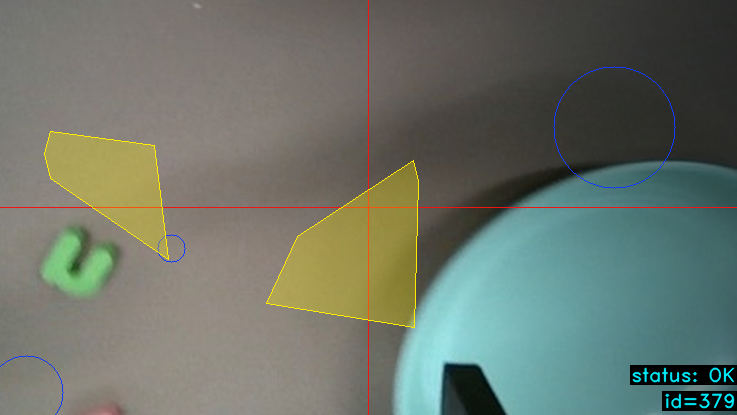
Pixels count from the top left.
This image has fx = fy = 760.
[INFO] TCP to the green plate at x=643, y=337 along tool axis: 160 millimeters
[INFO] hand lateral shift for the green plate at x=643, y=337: right by 175 millimeters
